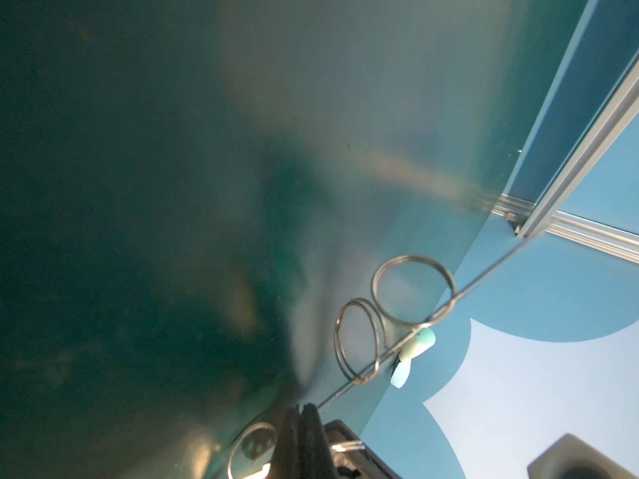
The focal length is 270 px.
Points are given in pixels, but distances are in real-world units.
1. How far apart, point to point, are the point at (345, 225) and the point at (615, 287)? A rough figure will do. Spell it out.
seventy-four centimetres
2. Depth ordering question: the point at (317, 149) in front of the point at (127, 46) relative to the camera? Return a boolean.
false
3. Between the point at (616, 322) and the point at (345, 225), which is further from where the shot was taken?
the point at (616, 322)
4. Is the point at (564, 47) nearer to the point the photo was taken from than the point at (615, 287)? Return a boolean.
true
